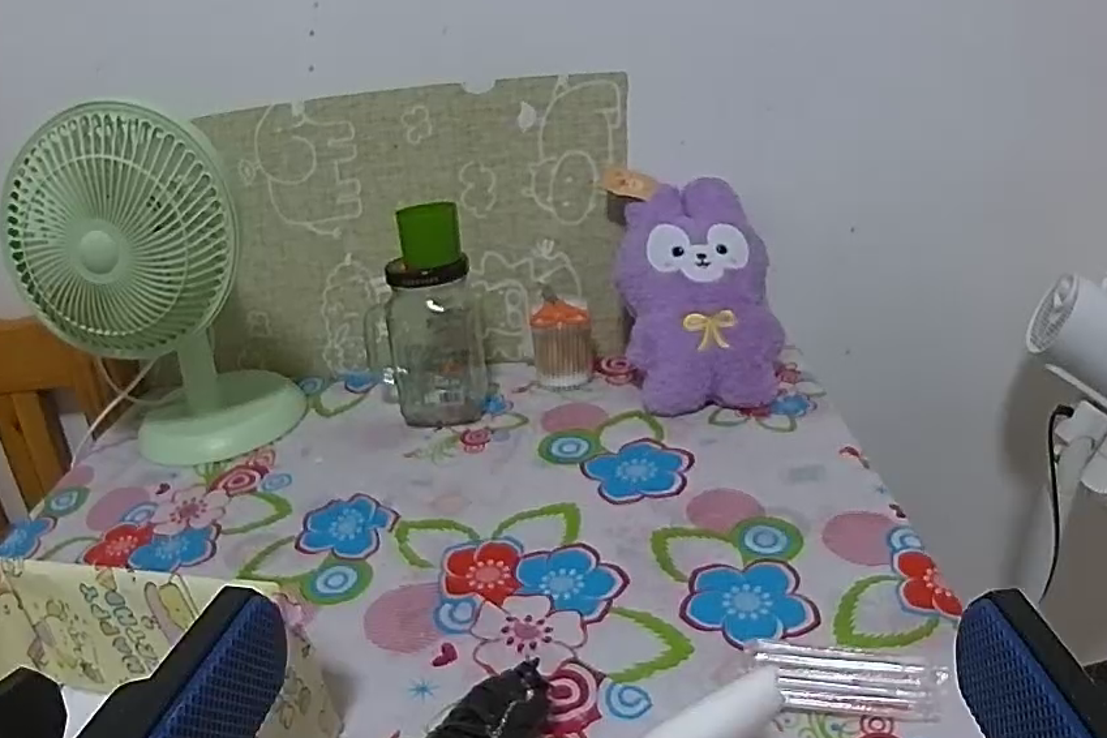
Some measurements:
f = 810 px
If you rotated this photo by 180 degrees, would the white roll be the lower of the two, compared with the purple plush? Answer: no
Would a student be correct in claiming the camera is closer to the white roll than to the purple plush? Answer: yes
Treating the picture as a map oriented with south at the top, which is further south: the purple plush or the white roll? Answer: the purple plush
